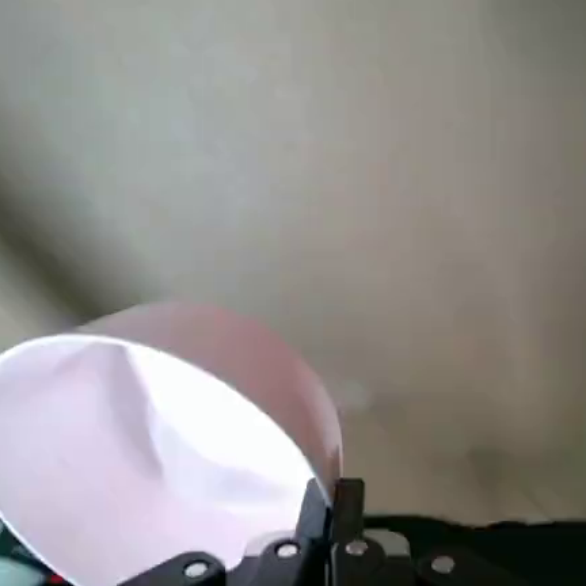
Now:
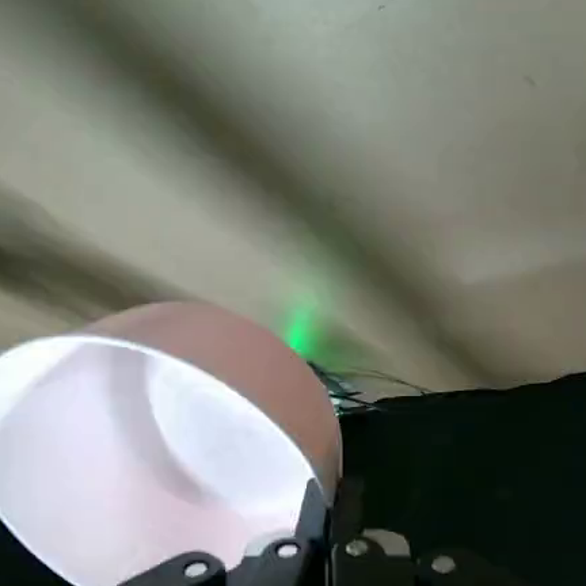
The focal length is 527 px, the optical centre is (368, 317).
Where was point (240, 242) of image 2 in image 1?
hidden
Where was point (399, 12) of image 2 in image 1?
[170, 203]
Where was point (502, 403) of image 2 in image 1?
hidden
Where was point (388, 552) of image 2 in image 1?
on the gripper
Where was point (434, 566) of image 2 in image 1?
on the gripper
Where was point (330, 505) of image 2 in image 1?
on the gripper
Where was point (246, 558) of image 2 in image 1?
on the gripper
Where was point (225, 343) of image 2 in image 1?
moved
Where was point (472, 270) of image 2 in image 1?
hidden
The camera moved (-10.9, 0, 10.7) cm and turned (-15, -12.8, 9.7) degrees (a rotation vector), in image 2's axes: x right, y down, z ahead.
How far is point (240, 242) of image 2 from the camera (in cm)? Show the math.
Match in image 1: hidden, so can't triangulate
Depth ≈ 56.9 cm
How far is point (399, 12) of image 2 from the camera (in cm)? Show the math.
Match in image 1: (170, 203)
Lens distortion: small
Corrected for the turn = (170, 203) rotated by (15, 12.8, -9.7) degrees = (257, 86)
Shift in x = 257 − 399 = -142 px
Pixels from centre = 257 − 368 = -111 px
Depth = (focal length × move right − pixels from centre × move ahead) / shift = (527 × (-10.9) − (-111) × 10.7) / (-142) = (-5744.3 − (-1187.7)) / (-142) = -4556.6 / (-142) = 32.1 cm
